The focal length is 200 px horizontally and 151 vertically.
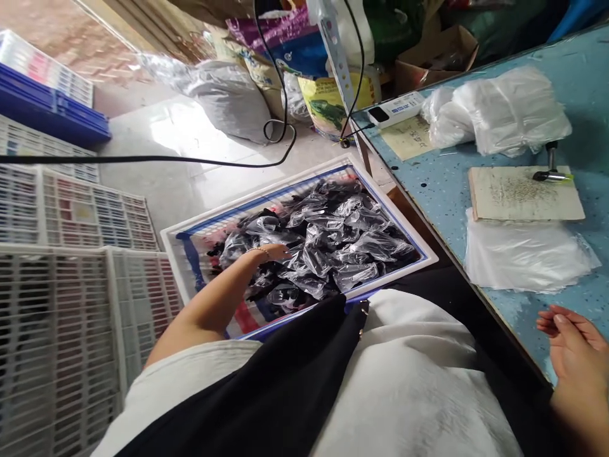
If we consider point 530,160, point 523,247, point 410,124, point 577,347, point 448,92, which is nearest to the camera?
point 577,347

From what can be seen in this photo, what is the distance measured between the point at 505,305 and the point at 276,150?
1.581 meters

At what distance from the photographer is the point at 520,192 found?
28.0 cm

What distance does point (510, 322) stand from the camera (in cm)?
25.8

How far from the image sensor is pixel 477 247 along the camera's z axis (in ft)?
1.006

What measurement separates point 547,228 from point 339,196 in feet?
2.289

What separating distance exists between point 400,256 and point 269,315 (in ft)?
2.612

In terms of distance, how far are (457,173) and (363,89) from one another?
2.728 feet

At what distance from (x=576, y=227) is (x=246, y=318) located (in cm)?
113.8

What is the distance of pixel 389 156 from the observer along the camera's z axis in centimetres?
43.7

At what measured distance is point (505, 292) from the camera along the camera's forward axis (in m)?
0.271

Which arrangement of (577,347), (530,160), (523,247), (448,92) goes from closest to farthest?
(577,347), (523,247), (530,160), (448,92)

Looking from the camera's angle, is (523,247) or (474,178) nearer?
(523,247)

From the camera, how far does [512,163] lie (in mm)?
315

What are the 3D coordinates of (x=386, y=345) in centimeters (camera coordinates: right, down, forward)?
(10.0, 19.5, 23.1)

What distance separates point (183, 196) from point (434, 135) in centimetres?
175.6

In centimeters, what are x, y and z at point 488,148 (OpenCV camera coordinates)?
(35.8, -21.6, 30.6)

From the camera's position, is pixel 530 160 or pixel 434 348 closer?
pixel 434 348

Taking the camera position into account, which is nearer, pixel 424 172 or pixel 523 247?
pixel 523 247

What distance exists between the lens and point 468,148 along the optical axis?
36.6 cm

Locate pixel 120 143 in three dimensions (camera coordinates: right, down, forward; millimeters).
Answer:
(-1230, -803, 1969)

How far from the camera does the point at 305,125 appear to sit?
53.50 inches

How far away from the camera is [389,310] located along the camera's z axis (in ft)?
1.298
